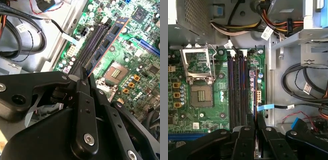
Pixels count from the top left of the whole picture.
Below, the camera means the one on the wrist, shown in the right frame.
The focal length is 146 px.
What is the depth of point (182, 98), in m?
0.262
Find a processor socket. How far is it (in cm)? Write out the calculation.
Position in the image: (201, 94)
Opposite edges: (190, 96), (212, 96)
Size in pixels = 212 - 190 = 22 px
Actual size ~ 4.0 cm
Distance = focal length * actual size / size in pixels = 146 * 4.0 / 22 = 26.5 cm
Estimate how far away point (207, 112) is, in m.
0.273
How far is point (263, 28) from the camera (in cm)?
26.2
